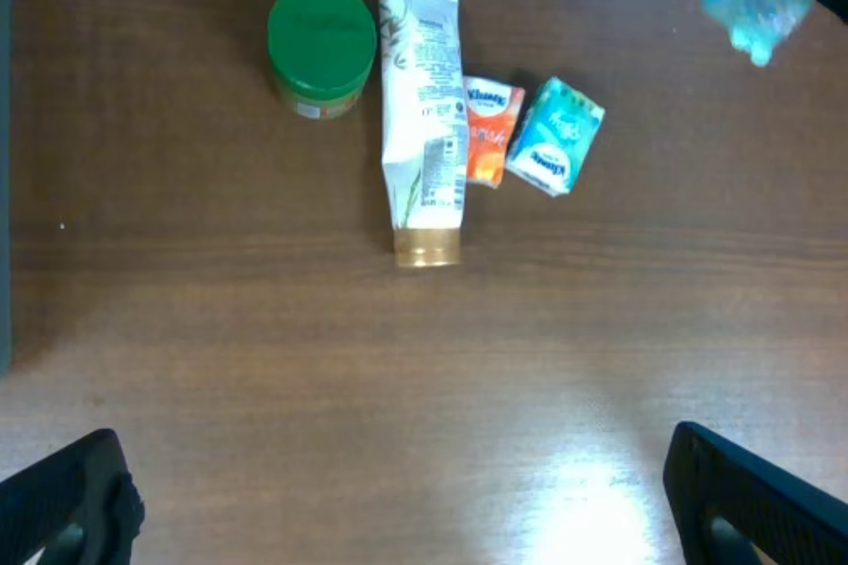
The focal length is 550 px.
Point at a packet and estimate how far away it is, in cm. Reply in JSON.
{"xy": [564, 116], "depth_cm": 41.2}
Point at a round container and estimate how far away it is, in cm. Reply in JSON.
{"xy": [322, 26], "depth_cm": 32.7}
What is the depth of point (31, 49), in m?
0.379
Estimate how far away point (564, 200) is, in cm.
44.6
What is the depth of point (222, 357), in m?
0.406
